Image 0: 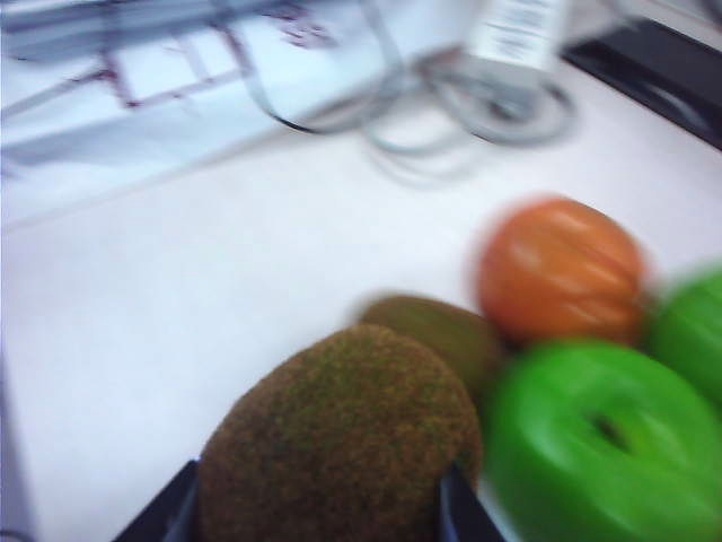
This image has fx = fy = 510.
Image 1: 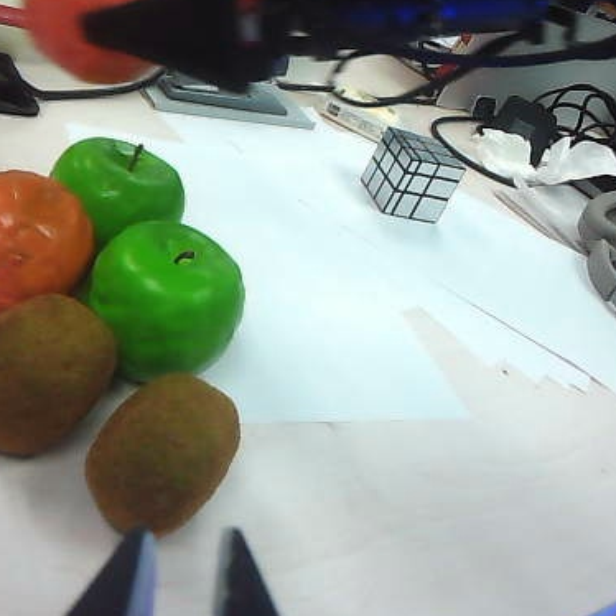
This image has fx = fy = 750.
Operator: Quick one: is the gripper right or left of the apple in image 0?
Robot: Left.
